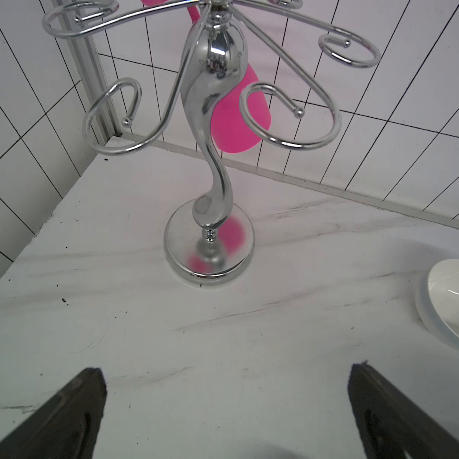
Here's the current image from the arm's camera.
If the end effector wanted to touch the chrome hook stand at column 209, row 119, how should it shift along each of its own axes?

0.8 centimeters left, 6.7 centimeters up, 19.2 centimeters forward

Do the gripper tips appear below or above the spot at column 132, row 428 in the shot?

above

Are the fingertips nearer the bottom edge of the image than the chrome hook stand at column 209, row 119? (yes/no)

yes

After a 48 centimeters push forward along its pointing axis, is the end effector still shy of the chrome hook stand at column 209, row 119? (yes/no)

no

